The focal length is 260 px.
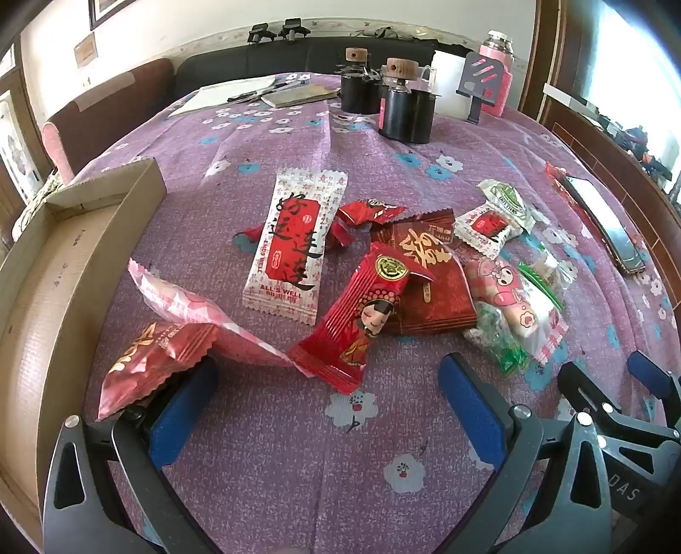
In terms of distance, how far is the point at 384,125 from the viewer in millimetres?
233

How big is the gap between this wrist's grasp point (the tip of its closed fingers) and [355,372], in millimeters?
28

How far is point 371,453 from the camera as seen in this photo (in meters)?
0.090

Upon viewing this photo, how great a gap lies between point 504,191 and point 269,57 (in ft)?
4.762

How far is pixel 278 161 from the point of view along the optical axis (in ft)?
0.702

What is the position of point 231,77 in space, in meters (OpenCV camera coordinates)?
(-0.529, -1.105, 1.049)

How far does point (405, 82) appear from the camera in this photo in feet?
0.679

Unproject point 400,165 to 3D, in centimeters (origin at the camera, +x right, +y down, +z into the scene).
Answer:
(6.2, -9.8, 20.6)

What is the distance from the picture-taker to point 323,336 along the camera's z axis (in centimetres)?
10.6

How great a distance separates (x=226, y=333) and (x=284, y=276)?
41 mm

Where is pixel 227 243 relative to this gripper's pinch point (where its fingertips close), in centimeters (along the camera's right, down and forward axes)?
(-6.4, -5.7, 2.7)

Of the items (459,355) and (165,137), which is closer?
(459,355)

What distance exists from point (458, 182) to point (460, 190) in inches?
0.52

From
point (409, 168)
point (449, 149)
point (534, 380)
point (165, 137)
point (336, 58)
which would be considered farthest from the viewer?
point (336, 58)

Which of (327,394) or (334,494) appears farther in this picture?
(327,394)

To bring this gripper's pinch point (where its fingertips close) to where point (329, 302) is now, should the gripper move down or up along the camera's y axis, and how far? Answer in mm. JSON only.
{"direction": "up", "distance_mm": 23}

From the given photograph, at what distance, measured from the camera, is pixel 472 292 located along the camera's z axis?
0.409ft

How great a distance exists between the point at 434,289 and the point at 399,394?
5.0 cm

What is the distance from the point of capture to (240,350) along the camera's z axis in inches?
3.99

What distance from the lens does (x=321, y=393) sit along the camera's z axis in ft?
0.348

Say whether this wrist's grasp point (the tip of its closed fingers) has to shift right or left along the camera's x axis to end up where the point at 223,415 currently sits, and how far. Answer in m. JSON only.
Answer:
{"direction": "left", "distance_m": 0.046}

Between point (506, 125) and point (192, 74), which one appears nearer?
point (506, 125)

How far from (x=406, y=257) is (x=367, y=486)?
0.333ft

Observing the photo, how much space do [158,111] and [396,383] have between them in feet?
5.849

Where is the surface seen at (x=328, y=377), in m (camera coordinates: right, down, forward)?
(0.000, 0.041, 0.106)

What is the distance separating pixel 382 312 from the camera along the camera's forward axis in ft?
0.337

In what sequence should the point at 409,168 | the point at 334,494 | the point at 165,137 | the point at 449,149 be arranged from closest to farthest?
1. the point at 334,494
2. the point at 409,168
3. the point at 449,149
4. the point at 165,137
